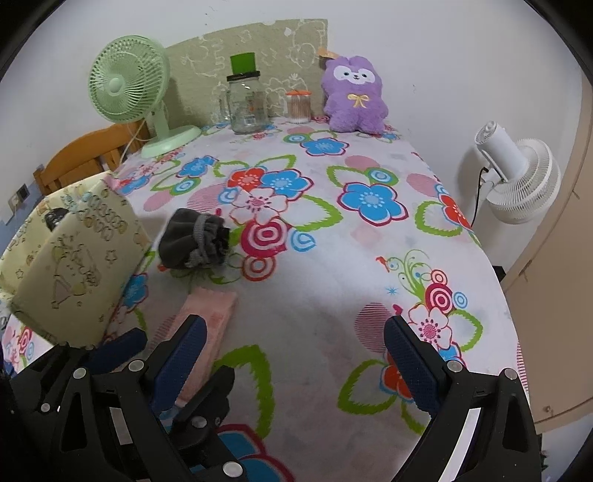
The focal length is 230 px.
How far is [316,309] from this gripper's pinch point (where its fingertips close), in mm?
35

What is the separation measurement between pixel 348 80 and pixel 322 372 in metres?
0.504

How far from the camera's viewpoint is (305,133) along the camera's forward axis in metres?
0.414

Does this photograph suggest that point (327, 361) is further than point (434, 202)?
No

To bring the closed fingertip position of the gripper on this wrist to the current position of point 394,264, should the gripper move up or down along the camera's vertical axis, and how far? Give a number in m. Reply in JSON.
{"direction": "up", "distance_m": 0.027}

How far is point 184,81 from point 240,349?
681 mm

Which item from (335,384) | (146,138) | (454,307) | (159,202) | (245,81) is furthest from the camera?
(146,138)

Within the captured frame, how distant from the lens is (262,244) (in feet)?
0.681

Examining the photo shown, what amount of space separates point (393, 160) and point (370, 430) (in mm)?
357

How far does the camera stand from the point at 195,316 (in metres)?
0.103

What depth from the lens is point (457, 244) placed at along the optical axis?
0.194 metres

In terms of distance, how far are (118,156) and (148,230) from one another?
2.109 feet

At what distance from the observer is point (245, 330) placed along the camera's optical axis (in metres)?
0.153

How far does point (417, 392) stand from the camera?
68mm

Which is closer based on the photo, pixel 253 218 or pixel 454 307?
pixel 454 307

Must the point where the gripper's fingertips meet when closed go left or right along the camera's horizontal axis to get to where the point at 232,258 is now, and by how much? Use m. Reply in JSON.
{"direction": "left", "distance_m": 0.056}

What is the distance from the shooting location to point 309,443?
0.323 feet

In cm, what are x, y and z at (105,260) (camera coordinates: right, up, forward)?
(-16.3, -0.6, 14.6)

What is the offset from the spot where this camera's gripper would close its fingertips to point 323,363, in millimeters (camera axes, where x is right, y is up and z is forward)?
(17, -34, 5)

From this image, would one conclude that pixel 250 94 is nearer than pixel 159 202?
No

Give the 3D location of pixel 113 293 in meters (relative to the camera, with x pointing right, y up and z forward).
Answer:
(-0.164, -0.036, 0.157)

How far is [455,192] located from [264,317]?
795mm

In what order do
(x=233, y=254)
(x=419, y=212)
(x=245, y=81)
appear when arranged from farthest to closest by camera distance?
1. (x=245, y=81)
2. (x=419, y=212)
3. (x=233, y=254)

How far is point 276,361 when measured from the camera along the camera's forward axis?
13.7 cm

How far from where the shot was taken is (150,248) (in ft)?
0.712

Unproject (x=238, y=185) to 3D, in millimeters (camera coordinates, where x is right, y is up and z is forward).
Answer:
(-74, 91, 285)

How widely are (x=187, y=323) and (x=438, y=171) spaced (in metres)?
0.771
